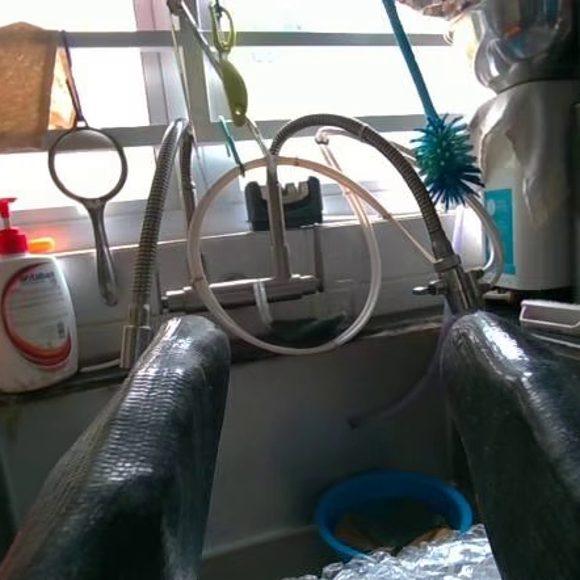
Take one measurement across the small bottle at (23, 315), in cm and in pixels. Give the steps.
True size ~ 19.0 cm
Endpoints: (0, 200), (38, 388)
Size in pixels = sqrt((38 - 0)**2 + (388 - 200)**2) = 192 px
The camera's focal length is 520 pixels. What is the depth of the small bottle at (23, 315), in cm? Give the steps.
Distance = focal length * true size / size in pixels = 520 * 19.0 / 192 = 51.5 cm
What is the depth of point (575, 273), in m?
0.574
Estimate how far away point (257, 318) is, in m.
0.592
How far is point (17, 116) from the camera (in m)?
0.543
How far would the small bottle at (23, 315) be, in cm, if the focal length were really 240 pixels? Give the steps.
Distance = focal length * true size / size in pixels = 240 * 19.0 / 192 = 23.8 cm
